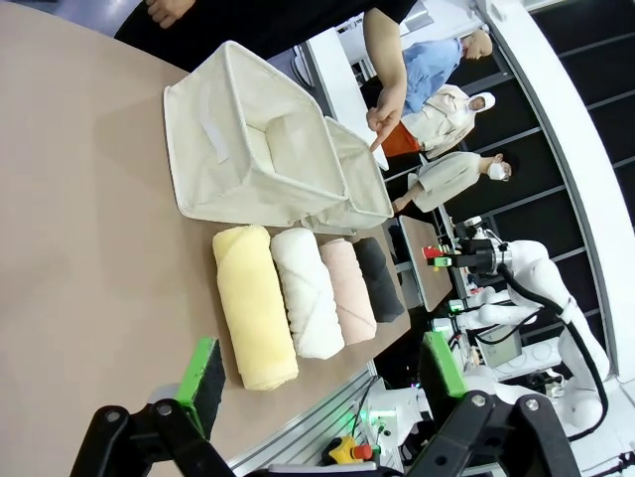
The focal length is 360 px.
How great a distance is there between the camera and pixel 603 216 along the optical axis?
316.6cm

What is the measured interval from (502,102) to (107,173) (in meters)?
4.545

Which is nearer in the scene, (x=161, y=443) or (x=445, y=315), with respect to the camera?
(x=161, y=443)

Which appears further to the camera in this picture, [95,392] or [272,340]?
[272,340]

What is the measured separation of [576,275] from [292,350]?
444.4 centimetres

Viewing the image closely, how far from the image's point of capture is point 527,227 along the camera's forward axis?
3.841m

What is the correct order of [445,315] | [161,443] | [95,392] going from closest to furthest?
[161,443]
[95,392]
[445,315]

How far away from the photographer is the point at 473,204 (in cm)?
412.6

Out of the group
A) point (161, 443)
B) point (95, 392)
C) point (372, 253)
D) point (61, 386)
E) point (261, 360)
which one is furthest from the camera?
point (372, 253)

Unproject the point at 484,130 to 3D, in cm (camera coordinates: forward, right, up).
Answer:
(393.7, 205.5, 138.8)

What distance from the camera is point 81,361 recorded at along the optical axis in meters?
0.270

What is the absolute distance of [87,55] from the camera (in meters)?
0.363

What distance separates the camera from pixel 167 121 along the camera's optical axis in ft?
1.538

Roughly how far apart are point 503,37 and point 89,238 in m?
4.769

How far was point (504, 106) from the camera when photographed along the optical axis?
12.369 feet

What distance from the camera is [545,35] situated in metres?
3.250

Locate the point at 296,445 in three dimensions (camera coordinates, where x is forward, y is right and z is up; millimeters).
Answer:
(687, -44, -429)

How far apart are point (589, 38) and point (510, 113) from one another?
5.231 feet

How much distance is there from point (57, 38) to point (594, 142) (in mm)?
4616

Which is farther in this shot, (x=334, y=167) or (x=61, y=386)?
(x=334, y=167)

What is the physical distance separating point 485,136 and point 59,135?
4486mm

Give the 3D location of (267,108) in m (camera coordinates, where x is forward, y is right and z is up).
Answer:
(0.625, -0.091, 0.248)

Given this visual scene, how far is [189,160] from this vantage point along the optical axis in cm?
45.4
